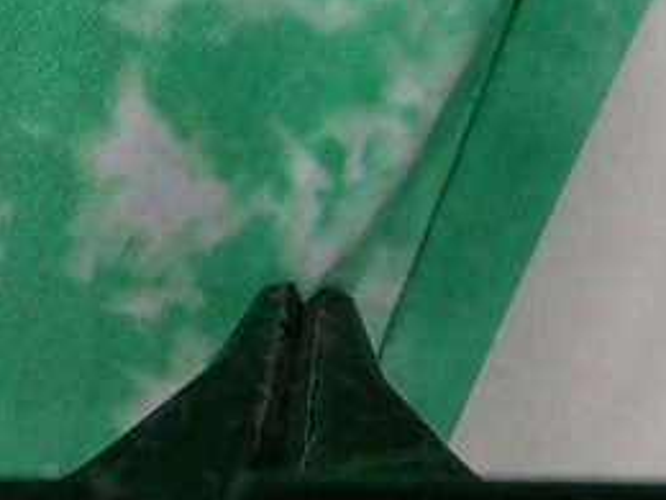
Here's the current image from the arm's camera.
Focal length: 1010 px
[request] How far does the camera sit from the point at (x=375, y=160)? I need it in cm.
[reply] Around 14.1 cm.
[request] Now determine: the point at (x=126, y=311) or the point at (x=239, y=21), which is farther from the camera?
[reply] I think the point at (x=126, y=311).
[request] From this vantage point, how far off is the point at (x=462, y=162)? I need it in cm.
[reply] About 14.6 cm from the camera.
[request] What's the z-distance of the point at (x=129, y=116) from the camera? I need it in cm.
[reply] I'd say 13.5 cm.
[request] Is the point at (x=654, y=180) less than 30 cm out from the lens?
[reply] yes
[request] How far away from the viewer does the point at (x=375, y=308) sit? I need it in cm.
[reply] Close to 15.9 cm.
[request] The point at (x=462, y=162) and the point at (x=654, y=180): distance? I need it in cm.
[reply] I'd say 3.0 cm.
